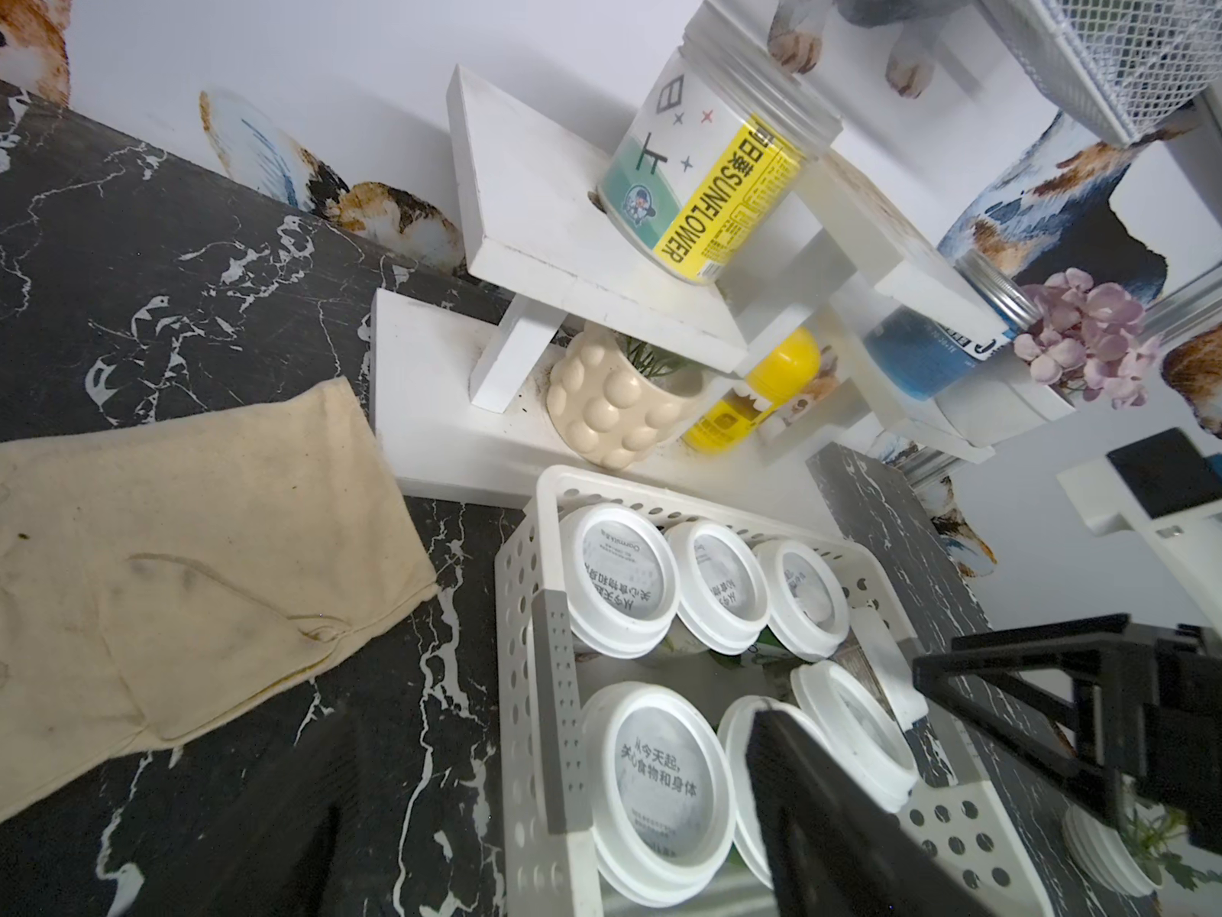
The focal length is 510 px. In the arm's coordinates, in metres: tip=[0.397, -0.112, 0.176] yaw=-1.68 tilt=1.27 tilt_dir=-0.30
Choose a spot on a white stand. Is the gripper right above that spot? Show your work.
White stand: at (535, 197)
Going straight down, the gripper lands at: (347, 849)
Offset right in the picture ≈ -0.014 m (as if seen from straight overhead; perspective puts the point's pixel right of the landing spot)
Offset up in the picture ≈ 0.206 m
Picture right, in the arm's axes = (cos(yaw), sin(yaw)) = (cos(-1.68), sin(-1.68)) = (-0.109, -0.994)
Picture up, in the arm's axes = (-sin(yaw), cos(yaw)) = (0.994, -0.109)
Move = offset right × picture right + offset up × picture up = -0.014 × (-0.109, -0.994) + 0.206 × (0.994, -0.109) = (0.206, -0.009) m
Goal = tip + move = (0.397, -0.112) + (0.206, -0.009) = (0.603, -0.121) m
Distance to move = √(0.206² + (-0.009)²) = 0.206 m
Lined up (within 0.02 m)? 0.206 ≥ 0.02, so no
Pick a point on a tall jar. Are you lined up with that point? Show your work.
Tall jar: at (707, 158)
Going straight down, the gripper lands at: (347, 849)
Offset right in the picture ≈ 0.047 m
Offset up in the picture ≈ 0.215 m
Picture right, in the arm's axes = (cos(yaw), sin(yaw)) = (cos(-1.68), sin(-1.68)) = (-0.109, -0.994)
Picture up, in the arm's axes = (-sin(yaw), cos(yaw)) = (0.994, -0.109)
Move = offset right × picture right + offset up × picture up = 0.047 × (-0.109, -0.994) + 0.215 × (0.994, -0.109) = (0.209, -0.070) m
Goal = tip + move = (0.397, -0.112) + (0.209, -0.070) = (0.606, -0.182) m
Distance to move = √(0.209² + (-0.070)²) = 0.220 m
Lined up (within 0.02 m)? 0.220 ≥ 0.02, so no
